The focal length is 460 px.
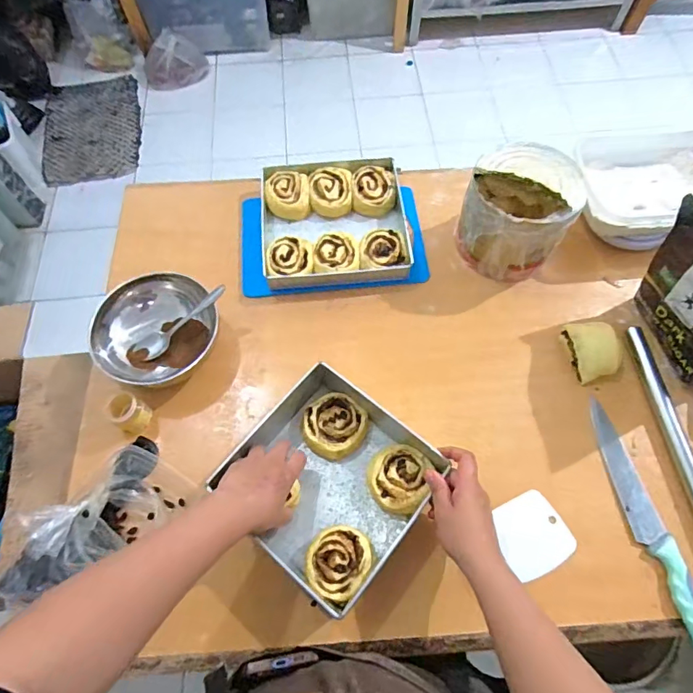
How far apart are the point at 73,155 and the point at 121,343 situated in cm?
155.6

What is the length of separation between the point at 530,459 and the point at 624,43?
7.076 feet

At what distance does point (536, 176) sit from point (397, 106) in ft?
4.80

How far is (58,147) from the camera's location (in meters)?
1.80

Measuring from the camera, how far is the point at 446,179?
817mm

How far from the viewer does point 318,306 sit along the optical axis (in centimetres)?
69.5

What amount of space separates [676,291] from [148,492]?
0.70m

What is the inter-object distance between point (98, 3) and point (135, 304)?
6.850 feet

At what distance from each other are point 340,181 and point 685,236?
48.7cm

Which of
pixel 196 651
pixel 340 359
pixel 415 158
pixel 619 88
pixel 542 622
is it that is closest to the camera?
pixel 542 622

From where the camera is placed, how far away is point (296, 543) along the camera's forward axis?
1.855 ft

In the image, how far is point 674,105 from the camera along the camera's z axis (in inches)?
79.42

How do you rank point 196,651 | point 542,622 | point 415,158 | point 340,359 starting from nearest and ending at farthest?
point 542,622, point 196,651, point 340,359, point 415,158

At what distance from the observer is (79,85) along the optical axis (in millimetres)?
1977

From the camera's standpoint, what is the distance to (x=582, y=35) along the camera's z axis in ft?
6.18

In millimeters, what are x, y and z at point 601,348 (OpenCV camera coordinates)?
(345, 2, 624)

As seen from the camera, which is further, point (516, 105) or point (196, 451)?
point (516, 105)

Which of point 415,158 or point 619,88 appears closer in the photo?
point 415,158

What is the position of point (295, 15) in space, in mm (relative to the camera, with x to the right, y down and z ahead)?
(-217, -1416, 1973)

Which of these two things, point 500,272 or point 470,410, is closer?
point 470,410

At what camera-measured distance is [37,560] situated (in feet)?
1.64

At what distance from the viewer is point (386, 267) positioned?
0.69 m

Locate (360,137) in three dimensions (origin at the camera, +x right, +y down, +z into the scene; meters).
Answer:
(0.055, -0.824, 1.818)
